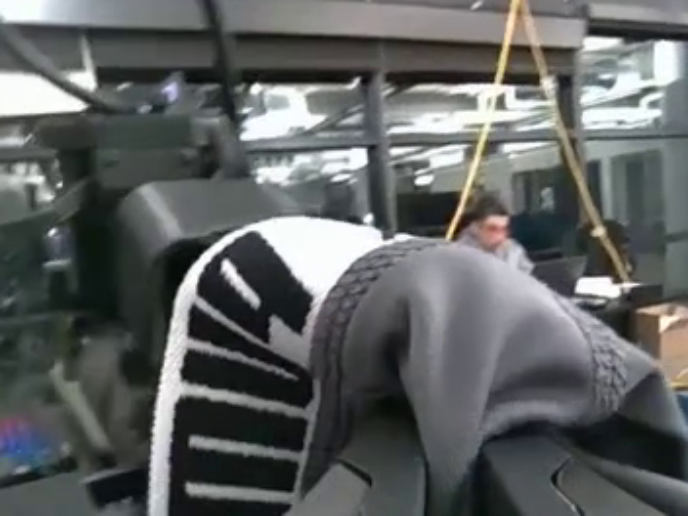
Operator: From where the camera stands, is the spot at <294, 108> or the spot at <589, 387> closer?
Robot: The spot at <589, 387>
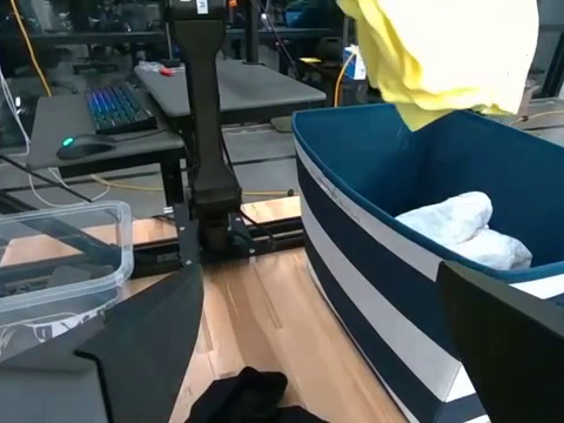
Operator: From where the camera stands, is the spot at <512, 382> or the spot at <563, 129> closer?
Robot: The spot at <512, 382>
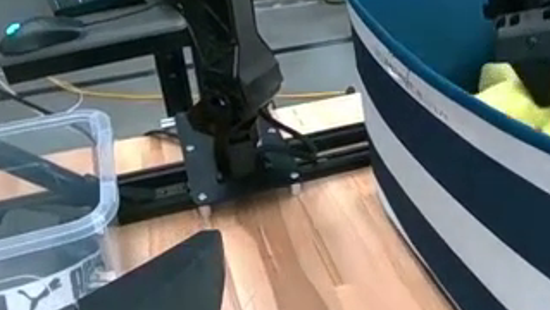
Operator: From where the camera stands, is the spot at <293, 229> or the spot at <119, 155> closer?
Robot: The spot at <293, 229>
